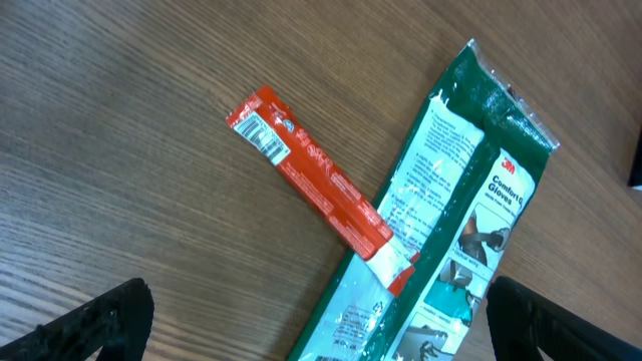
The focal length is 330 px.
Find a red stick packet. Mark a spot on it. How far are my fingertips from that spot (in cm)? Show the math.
Where the fingertips would meet: pixel (319, 296), depth ≈ 9.5 cm
Red stick packet: pixel (262, 120), depth ≈ 19.3 cm
Forward = object depth − fingertip depth = 19.3 − 9.5 = 9.8 cm
Right of the fingertips ≈ -3.5 cm
Down from the fingertips ≈ -6.9 cm
Straight-line distance = √(forward² + right² + down²) = √(9.8² + (-3.5)² + (-6.9)²) = 12.5 cm
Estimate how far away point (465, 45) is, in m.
0.244
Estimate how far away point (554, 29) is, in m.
0.278
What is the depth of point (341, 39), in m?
0.209
